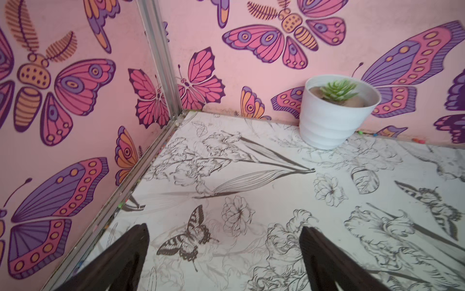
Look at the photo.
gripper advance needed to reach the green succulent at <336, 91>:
259 mm
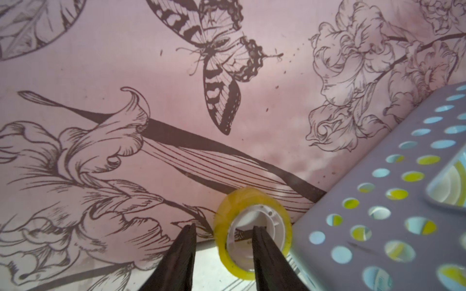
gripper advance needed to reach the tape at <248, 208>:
5 mm
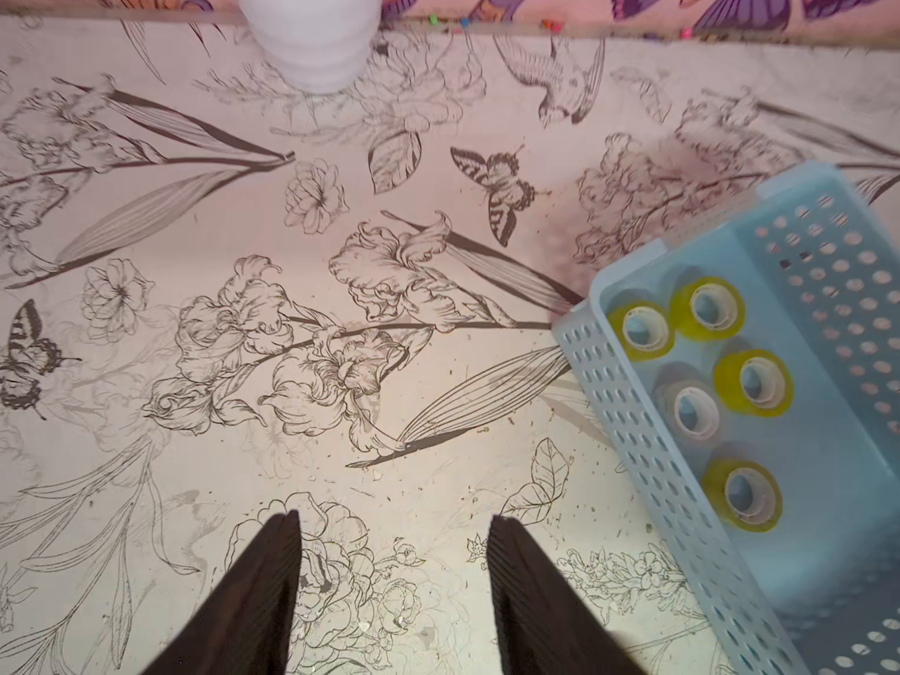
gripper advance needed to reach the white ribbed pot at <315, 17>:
274 mm
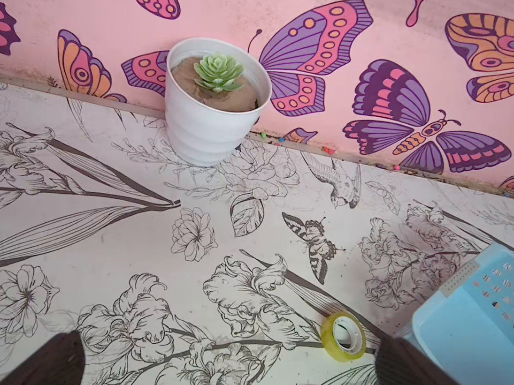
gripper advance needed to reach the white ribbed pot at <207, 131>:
282 mm
